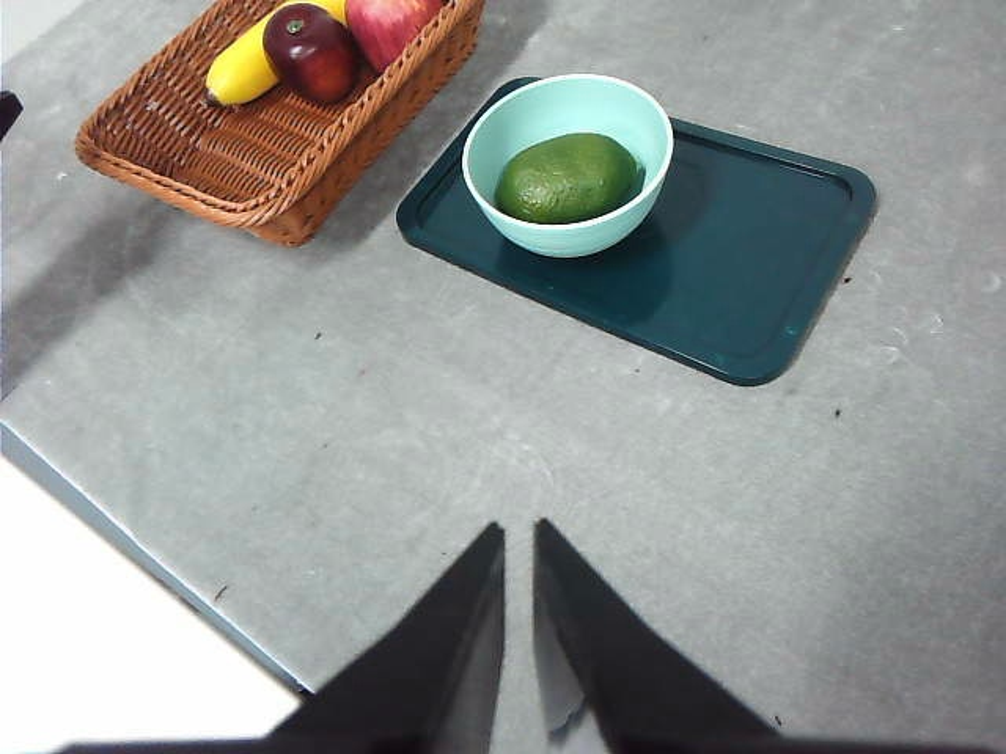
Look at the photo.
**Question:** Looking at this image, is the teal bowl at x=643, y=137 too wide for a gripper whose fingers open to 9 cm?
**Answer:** yes

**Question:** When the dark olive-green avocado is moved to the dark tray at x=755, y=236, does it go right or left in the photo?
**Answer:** right

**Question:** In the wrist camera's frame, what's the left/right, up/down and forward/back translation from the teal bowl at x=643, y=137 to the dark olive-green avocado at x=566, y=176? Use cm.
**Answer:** left 4.6 cm, down 2.7 cm and back 1.7 cm

